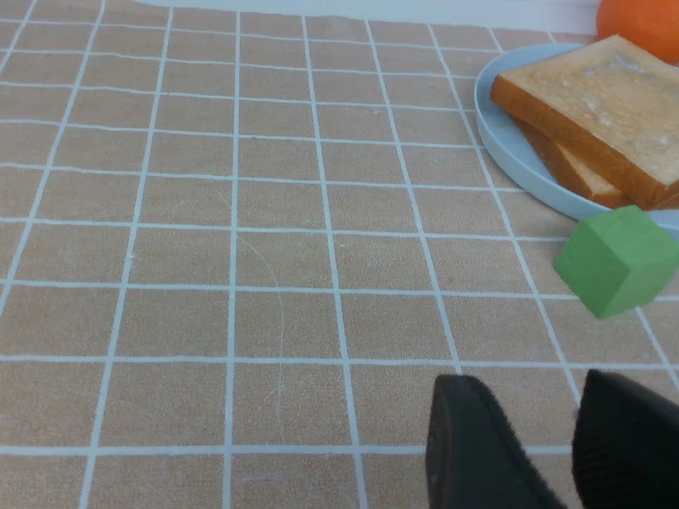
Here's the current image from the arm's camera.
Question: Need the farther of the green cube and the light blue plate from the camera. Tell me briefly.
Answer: I'd go with the light blue plate.

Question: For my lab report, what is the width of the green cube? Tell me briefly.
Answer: My estimate is 5.1 cm.

